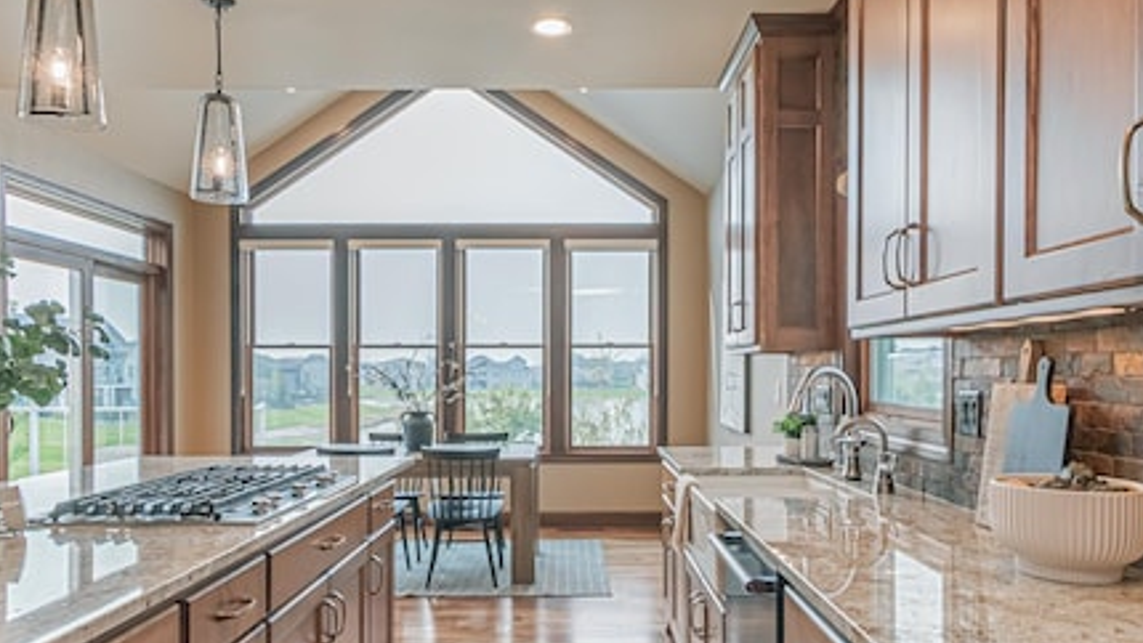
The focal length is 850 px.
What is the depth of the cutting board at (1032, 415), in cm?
179.4
